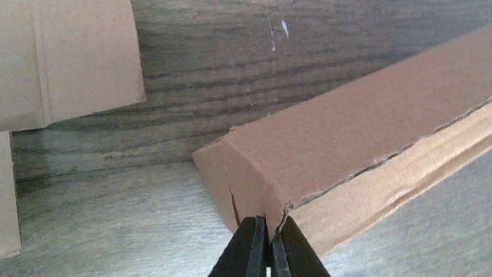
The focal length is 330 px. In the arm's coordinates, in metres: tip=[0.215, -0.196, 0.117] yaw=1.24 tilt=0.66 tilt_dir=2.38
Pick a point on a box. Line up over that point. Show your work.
Box: pixel (65, 53)
Spot straight below the gripper: (212, 200)
Offset right in the picture ≈ -0.081 m
Offset up in the picture ≈ 0.080 m
Picture right, in the arm's axes = (cos(yaw), sin(yaw)) = (cos(1.24), sin(1.24)) = (0.325, 0.946)
Picture up, in the arm's axes = (-sin(yaw), cos(yaw)) = (-0.946, 0.325)
Move = offset right × picture right + offset up × picture up = -0.081 × (0.325, 0.946) + 0.080 × (-0.946, 0.325) = (-0.102, -0.051) m
New position = tip + move = (0.215, -0.196) + (-0.102, -0.051) = (0.113, -0.247) m
Distance to move = √((-0.102)² + (-0.051)²) = 0.114 m
Lined up already (within 0.02 m)? 0.114 ≥ 0.02, so no
